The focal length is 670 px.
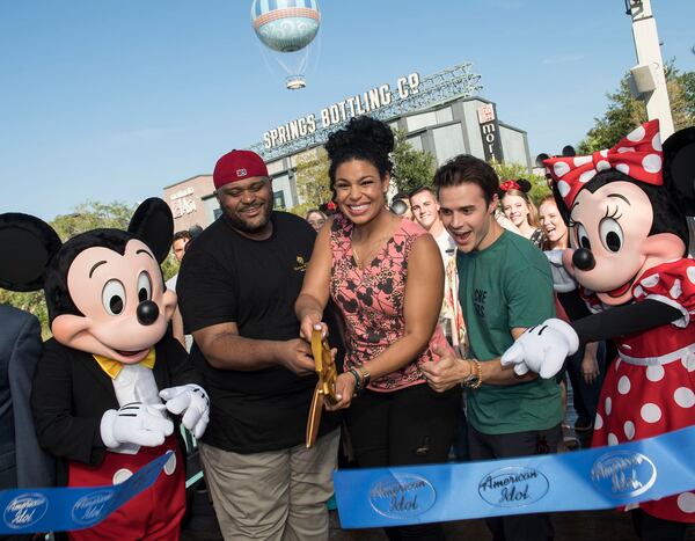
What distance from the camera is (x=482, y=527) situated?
3.54 m

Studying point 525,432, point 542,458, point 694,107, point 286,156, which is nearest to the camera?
point 542,458

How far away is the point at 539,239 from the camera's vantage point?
5.17 meters

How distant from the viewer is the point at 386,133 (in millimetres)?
2545

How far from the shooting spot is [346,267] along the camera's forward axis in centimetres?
253

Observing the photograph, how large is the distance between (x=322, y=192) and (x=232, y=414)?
35.4 metres

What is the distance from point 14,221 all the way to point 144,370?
83 cm

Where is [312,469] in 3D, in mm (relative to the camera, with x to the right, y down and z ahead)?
(-146, 823, 2777)

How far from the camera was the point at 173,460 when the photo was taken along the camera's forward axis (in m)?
2.77

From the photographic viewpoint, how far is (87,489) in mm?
2473

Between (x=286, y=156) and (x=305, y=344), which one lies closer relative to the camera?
(x=305, y=344)

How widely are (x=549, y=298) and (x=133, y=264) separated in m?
1.65

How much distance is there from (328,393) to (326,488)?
0.97 meters

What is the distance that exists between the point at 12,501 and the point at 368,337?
1414 mm

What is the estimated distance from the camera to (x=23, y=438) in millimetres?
2557

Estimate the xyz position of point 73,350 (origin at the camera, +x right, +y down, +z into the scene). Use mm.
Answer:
(-1091, 318, 2680)

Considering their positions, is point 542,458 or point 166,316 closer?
point 542,458

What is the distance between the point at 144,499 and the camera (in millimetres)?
2621

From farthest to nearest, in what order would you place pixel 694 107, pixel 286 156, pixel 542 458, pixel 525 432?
pixel 286 156
pixel 694 107
pixel 525 432
pixel 542 458

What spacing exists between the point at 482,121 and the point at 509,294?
44.2 m

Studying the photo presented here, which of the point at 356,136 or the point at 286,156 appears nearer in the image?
the point at 356,136

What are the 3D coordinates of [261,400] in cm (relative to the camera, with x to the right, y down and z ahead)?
(-34, 51, 262)

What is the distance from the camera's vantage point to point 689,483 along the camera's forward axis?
82.4 inches
